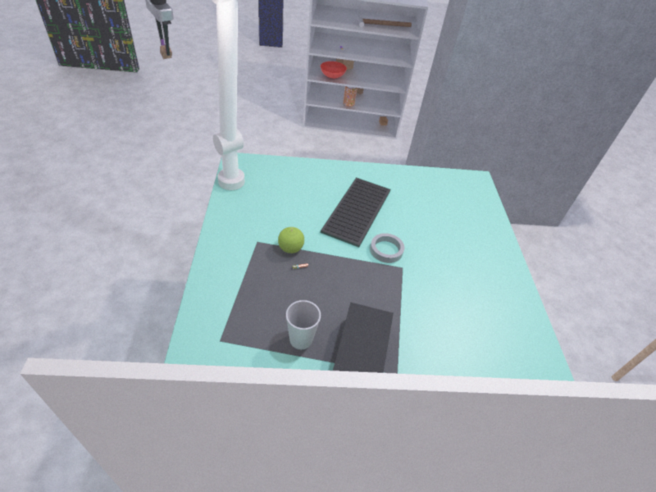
The depth of the box at (364,340) is 3.3 feet.
The camera sees the cup at (302,319) at a depth of 3.6 feet.
In this photo, of the keyboard at (356,211) and the point at (234,71), the more distant one is the keyboard at (356,211).
Along the camera's viewing axis, the point at (362,216) is 4.6 feet out.
